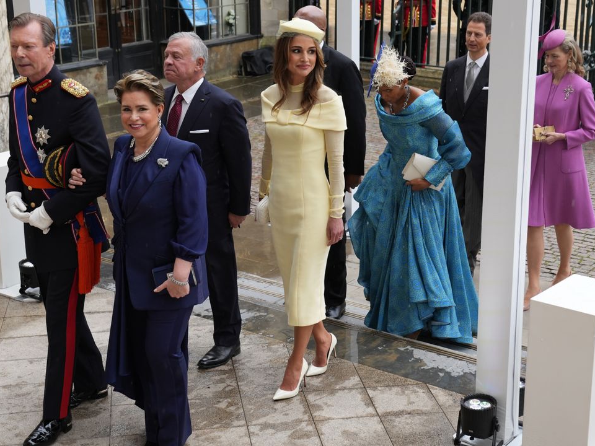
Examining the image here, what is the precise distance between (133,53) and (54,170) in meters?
9.59

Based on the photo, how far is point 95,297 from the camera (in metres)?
5.52

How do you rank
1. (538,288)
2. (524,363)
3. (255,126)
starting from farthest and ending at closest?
(255,126) → (538,288) → (524,363)

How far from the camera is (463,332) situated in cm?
502

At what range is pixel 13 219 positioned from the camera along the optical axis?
18.5 feet

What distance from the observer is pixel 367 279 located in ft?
17.1

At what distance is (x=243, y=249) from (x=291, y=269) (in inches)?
101

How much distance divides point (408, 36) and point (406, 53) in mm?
495

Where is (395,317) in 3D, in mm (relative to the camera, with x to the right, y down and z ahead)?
(536, 516, 5003)

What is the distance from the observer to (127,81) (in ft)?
11.3

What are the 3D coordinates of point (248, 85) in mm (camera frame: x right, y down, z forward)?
(-729, -2030, 13494)

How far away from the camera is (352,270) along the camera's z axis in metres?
6.36

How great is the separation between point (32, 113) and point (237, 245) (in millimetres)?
3203

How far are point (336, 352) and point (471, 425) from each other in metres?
1.22

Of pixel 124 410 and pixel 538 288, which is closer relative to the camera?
pixel 124 410

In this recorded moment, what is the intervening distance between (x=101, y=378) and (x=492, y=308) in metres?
1.82

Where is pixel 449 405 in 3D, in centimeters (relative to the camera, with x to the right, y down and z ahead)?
(69, 83, 418)

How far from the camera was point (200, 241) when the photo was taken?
11.7 feet

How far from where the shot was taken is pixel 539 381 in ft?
10.9

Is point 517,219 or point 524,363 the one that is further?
point 524,363

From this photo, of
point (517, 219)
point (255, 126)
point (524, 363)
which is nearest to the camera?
point (517, 219)

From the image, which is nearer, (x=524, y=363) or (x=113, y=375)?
(x=113, y=375)

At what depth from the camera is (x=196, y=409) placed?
4.17m
